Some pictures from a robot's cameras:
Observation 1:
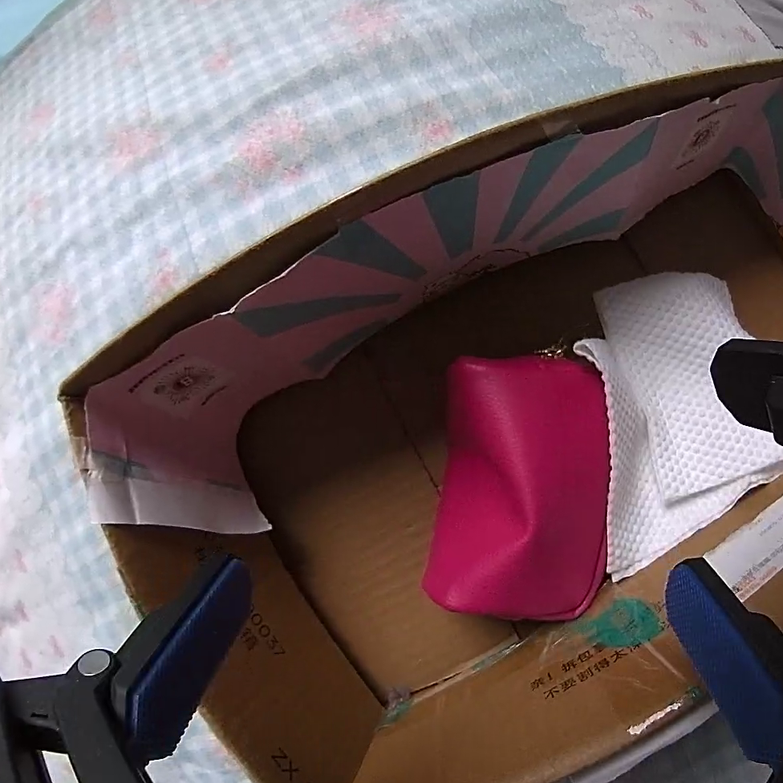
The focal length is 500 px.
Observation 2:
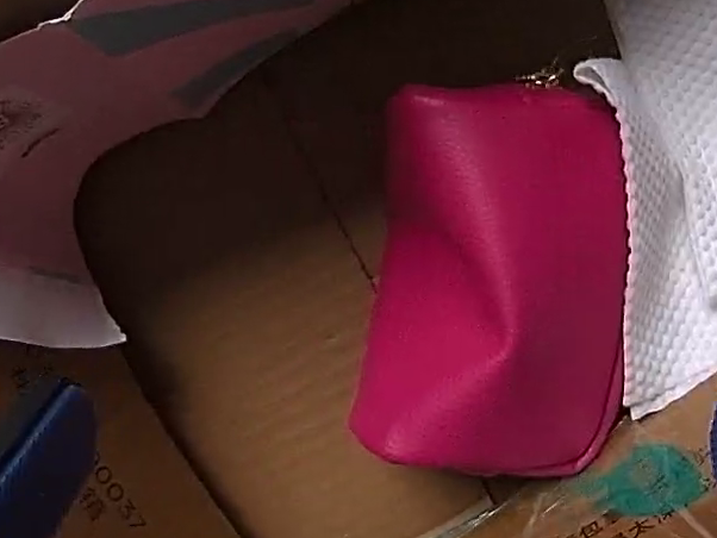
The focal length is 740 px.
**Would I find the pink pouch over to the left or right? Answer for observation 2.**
right

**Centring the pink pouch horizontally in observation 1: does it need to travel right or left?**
left

